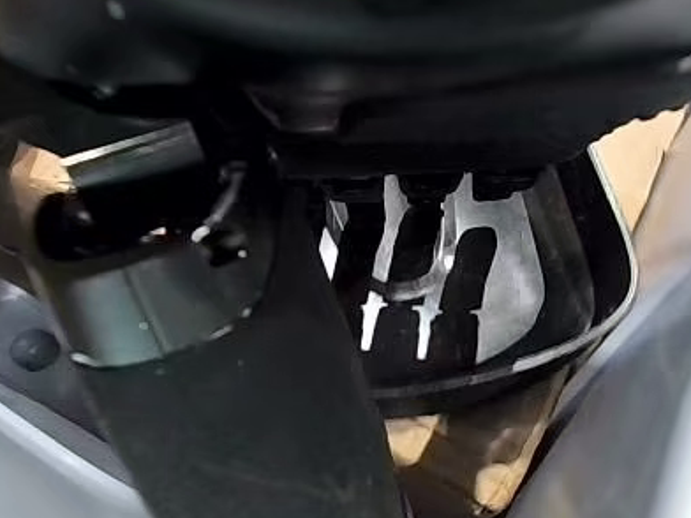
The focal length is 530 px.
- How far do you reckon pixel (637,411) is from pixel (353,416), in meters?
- 0.094 m.
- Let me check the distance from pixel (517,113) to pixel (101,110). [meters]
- 0.049 m.
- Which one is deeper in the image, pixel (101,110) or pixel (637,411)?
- Pixel (637,411).
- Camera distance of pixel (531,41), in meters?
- 0.057 m.
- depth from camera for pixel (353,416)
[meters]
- 0.072 m.
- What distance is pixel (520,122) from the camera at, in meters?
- 0.069 m.
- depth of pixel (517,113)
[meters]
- 0.067 m.
